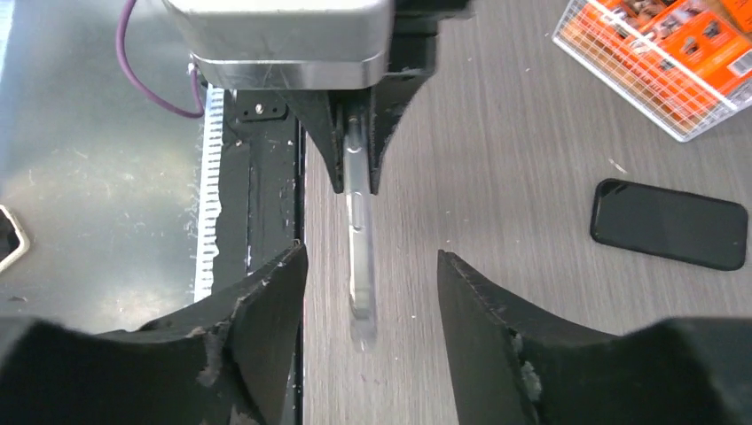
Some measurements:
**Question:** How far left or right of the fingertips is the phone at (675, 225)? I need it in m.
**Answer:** Right 0.326 metres.

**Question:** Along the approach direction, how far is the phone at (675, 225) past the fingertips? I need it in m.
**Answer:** 0.172 metres.

